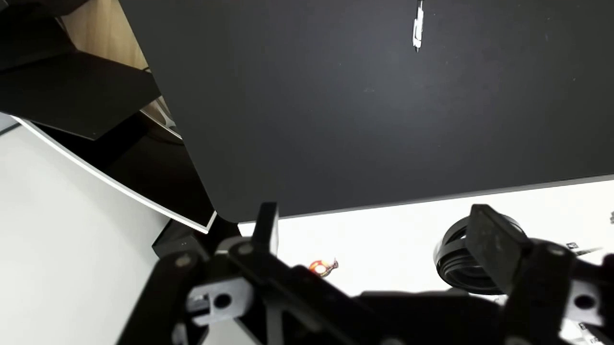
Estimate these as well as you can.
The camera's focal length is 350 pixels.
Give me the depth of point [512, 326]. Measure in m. Roughly 0.074 meters.
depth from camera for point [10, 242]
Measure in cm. Approximately 108.4 centimeters.
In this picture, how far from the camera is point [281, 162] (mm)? Roughly 805 millimeters.
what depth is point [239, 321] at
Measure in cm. Around 11.3 centimeters.
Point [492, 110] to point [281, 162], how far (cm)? Just about 45.0 centimeters.
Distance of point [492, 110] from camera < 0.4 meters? No.
